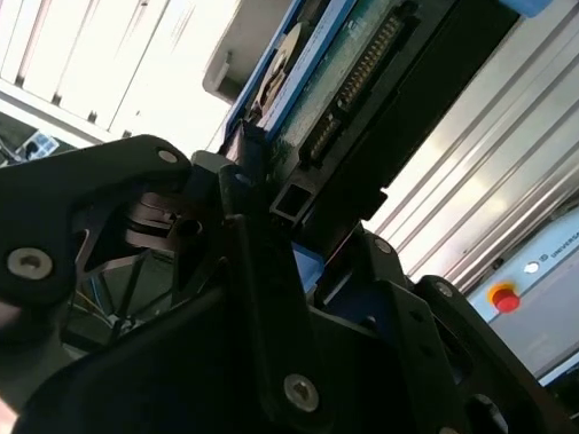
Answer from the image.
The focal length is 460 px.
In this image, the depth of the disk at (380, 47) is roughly 104 mm.
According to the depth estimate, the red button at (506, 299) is 571 mm from the camera.
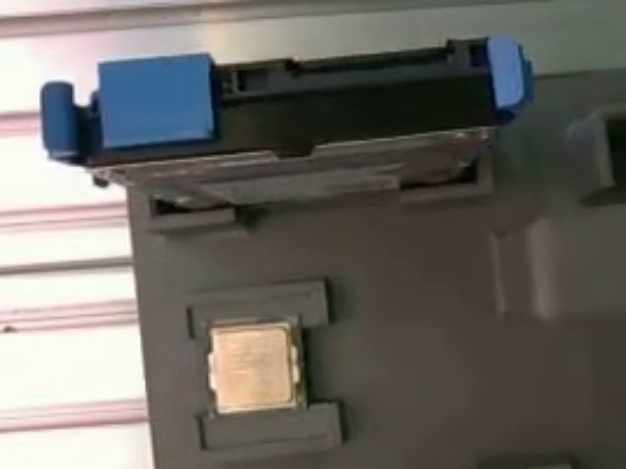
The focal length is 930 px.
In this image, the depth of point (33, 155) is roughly 389 mm.
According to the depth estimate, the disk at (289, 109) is 225 mm from the camera.
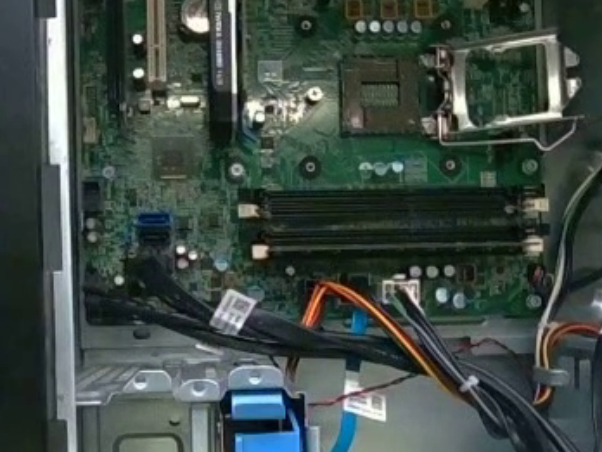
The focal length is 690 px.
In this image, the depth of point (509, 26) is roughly 393 mm.
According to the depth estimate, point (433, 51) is 383 mm from the camera.
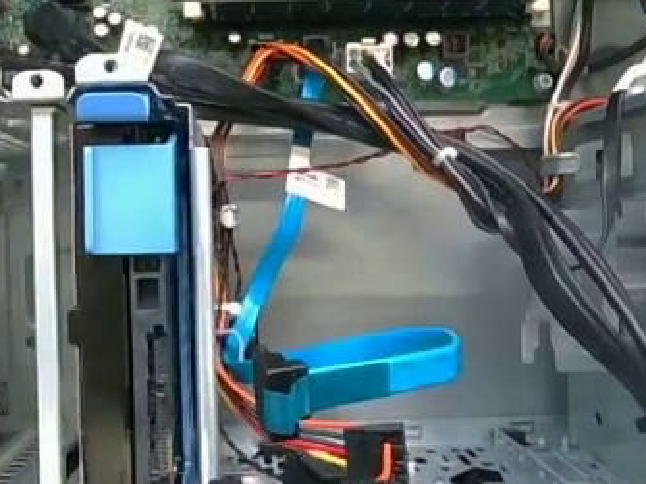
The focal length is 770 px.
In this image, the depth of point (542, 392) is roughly 355 mm.
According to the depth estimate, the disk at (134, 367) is 186 mm from the camera.
